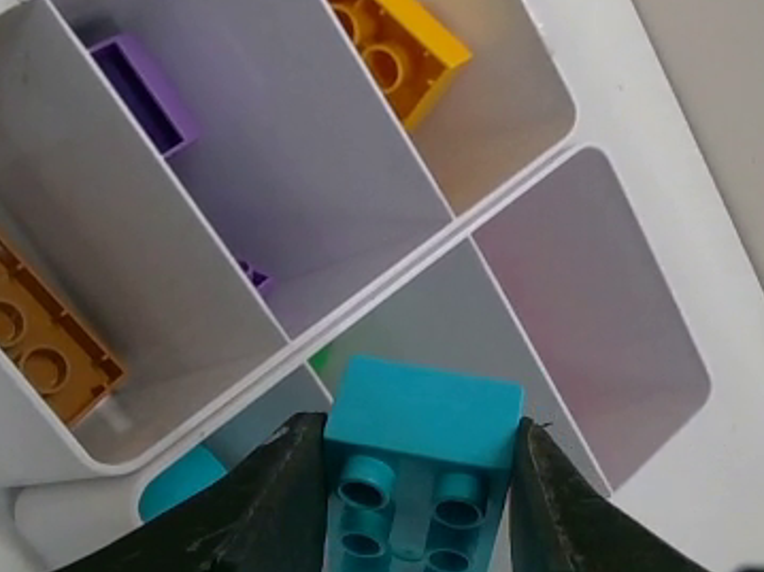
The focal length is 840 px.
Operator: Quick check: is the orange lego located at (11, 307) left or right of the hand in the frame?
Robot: left
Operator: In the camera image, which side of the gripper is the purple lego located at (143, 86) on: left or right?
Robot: left
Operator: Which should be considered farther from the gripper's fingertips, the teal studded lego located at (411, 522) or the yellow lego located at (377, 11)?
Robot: yellow lego
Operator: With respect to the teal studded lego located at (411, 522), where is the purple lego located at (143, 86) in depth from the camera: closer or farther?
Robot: farther
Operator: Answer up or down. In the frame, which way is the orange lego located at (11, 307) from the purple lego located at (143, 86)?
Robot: down
